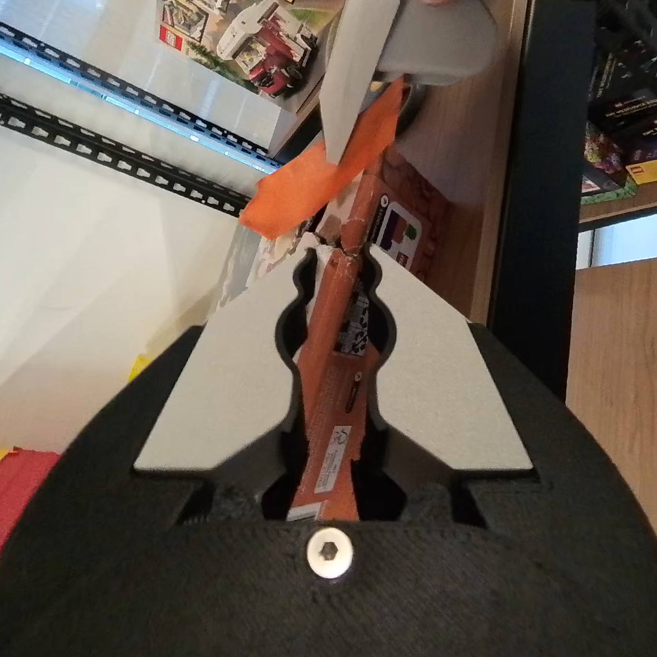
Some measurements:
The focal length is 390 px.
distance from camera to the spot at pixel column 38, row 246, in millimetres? 607 mm.
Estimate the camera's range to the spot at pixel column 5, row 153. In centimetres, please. 58.1 cm.
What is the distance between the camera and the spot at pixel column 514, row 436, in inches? 2.8 in.
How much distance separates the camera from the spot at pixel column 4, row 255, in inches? 23.2 in.
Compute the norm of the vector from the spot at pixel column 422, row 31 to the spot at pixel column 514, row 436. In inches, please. 5.5 in.
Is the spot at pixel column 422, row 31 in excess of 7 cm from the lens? Yes.
